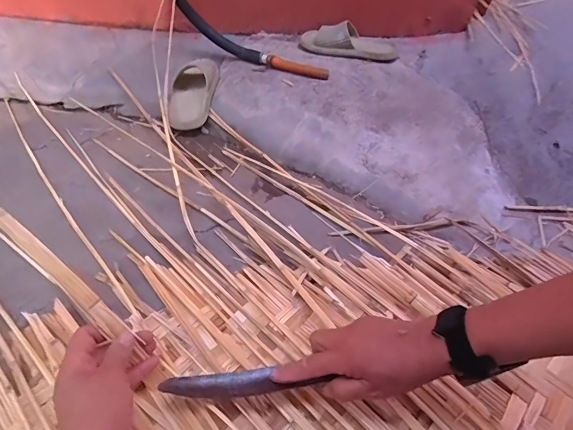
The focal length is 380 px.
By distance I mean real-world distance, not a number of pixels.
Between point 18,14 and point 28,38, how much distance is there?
0.123 meters

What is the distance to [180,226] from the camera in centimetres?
60.9

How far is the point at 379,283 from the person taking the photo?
0.563 metres

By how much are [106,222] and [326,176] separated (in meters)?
0.410

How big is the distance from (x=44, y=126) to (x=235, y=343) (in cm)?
64.9

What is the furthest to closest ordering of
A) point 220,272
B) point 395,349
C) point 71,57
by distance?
point 71,57 > point 220,272 > point 395,349

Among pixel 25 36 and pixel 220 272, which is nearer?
pixel 220 272

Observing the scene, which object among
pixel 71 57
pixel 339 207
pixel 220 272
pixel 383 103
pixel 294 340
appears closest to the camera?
pixel 294 340

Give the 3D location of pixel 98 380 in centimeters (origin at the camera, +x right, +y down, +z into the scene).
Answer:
(-16.4, 14.4, 32.9)

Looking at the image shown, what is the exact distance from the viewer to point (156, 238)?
0.587 meters

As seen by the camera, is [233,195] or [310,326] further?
[233,195]

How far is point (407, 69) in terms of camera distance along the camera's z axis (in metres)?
1.004

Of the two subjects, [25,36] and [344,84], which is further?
[25,36]

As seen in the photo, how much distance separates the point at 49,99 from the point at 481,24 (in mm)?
1137

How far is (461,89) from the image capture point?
0.942 meters

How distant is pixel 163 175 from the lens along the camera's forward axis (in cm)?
71.0

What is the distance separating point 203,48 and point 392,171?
0.669 meters

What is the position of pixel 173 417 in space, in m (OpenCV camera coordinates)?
(-0.124, 0.223, 0.416)

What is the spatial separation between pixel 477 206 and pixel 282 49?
0.656 m

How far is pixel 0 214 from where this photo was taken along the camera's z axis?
0.364 m

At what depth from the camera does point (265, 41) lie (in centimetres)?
105.1

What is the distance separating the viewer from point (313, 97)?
34.72 inches

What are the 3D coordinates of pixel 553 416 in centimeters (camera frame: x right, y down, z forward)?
(32.3, 24.4, 45.6)
